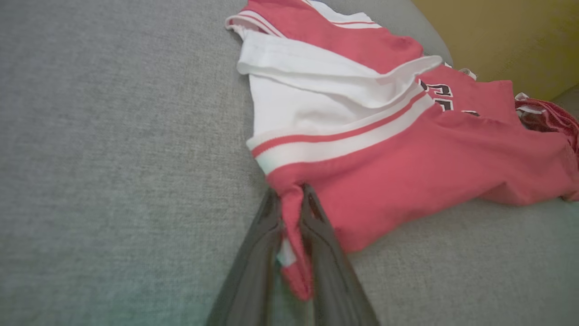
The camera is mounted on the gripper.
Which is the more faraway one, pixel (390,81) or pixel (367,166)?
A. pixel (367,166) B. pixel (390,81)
B.
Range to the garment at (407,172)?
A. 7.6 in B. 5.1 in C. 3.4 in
B.
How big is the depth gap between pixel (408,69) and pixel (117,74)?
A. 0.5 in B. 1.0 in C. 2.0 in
C.
